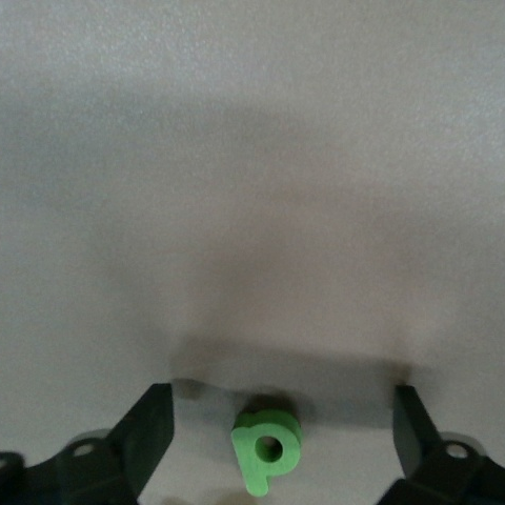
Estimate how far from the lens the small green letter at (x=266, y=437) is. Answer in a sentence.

The distance between the lens and the small green letter at (x=266, y=437) is 6.1 inches.

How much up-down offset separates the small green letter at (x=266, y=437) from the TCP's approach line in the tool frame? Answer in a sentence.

In the wrist view, the vertical jog that puts the tool tip in line with the small green letter at (x=266, y=437) is 0.2 inches down.

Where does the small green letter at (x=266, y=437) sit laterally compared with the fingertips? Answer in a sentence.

Laterally, the small green letter at (x=266, y=437) lies away from the gripper tips by 0.2 inches to the left.

